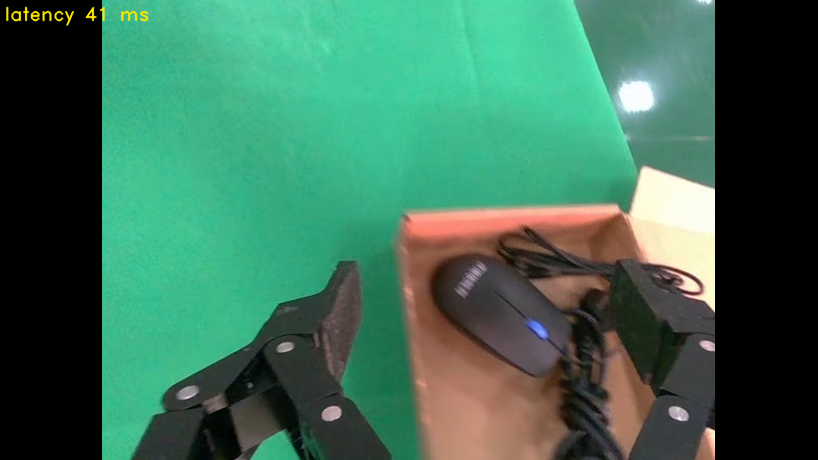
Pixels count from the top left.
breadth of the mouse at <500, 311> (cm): 5.7
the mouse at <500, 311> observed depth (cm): 32.1
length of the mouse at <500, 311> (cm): 10.7
